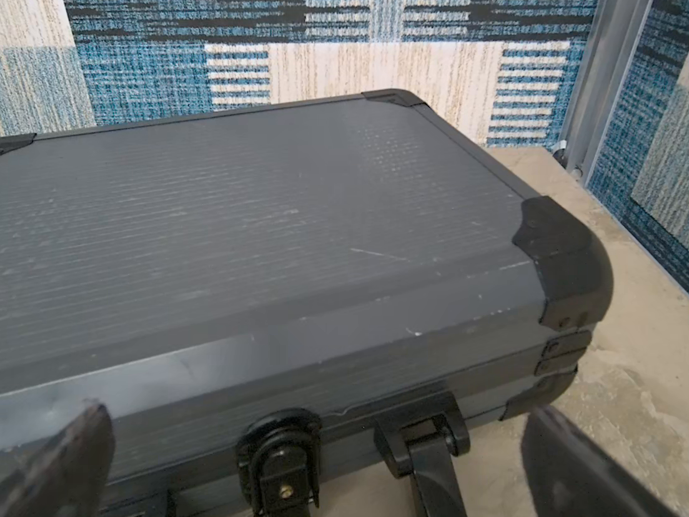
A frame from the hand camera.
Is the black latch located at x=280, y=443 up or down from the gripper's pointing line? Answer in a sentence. In gripper coordinates, pointing straight at the black latch located at x=280, y=443 requires the gripper to move down.
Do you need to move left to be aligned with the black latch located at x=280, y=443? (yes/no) Yes.
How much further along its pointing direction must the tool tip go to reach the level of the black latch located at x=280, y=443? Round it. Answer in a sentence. The along-axis distance from the fingertips to the black latch located at x=280, y=443 works out to 4cm.
